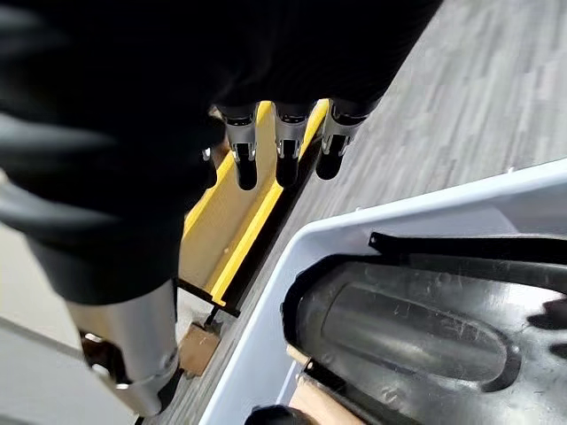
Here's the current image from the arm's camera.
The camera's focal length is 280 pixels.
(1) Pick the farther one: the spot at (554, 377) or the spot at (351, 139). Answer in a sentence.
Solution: The spot at (554, 377) is the more distant one.
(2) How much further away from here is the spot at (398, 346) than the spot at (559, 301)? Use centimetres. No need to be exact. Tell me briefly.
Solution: Around 7 cm deeper.
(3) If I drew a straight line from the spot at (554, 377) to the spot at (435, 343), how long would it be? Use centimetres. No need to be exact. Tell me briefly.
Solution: Close to 8 cm.
